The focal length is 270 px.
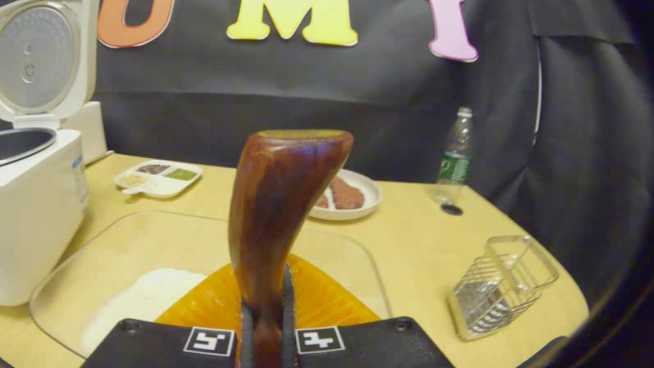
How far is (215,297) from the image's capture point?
98 mm

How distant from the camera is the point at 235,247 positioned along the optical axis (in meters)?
0.080

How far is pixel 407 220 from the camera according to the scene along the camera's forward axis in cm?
50.4

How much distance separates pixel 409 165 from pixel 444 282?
19.54 inches

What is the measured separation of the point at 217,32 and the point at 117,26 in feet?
1.011

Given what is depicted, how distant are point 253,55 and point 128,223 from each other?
55.4 centimetres

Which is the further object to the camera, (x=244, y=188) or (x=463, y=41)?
(x=463, y=41)

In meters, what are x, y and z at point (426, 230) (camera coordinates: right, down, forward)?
(0.189, 0.101, 0.468)

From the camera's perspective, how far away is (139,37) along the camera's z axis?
47.3 centimetres

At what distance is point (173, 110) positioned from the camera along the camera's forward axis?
596mm

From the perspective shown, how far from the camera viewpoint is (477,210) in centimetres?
57.4

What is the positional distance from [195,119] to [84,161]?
329 mm

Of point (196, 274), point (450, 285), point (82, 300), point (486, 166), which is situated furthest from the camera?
point (486, 166)

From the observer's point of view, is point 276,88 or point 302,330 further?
point 276,88

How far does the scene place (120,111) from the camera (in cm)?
53.1

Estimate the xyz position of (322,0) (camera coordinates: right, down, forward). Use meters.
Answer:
(0.024, -0.560, 0.562)

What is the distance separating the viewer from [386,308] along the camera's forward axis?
10.74 inches
